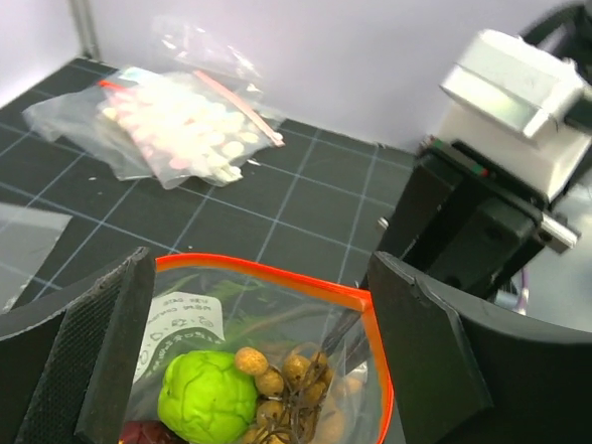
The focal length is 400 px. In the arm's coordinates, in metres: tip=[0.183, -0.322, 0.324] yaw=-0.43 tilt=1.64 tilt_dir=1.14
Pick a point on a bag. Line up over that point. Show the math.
Bag: pixel (277, 340)
Going straight down, the gripper lands at: (244, 415)
Offset right in the image ≈ 0.019 m
Offset up in the image ≈ 0.033 m
Image right, in the arm's axes = (cos(yaw), sin(yaw)) = (cos(-0.43), sin(-0.43)) = (0.909, -0.417)
Image up, in the arm's axes = (-sin(yaw), cos(yaw)) = (0.417, 0.909)
Move = offset right * image right + offset up * image up = 0.019 * (0.909, -0.417) + 0.033 * (0.417, 0.909) = (0.031, 0.022) m
Target = tip + move = (0.183, -0.322) + (0.031, 0.022) = (0.214, -0.300) m
Distance to move = sqrt(0.031^2 + 0.022^2) = 0.038 m
Lined up already (within 0.02 m)? 0.038 >= 0.02, so no
